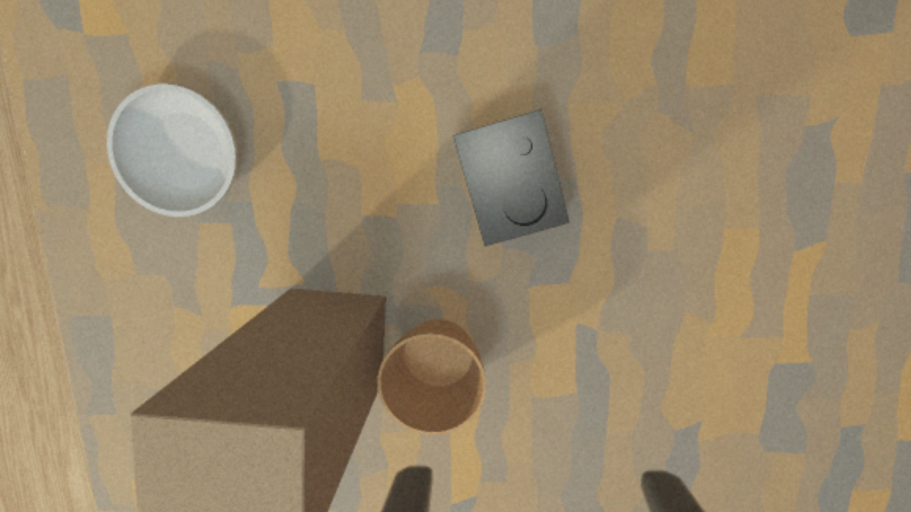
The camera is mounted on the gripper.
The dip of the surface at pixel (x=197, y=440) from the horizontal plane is 0°.
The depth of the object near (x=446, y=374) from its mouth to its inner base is 2 inches.
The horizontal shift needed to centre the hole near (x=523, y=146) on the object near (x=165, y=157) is 10 inches.
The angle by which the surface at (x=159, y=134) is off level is 1°.
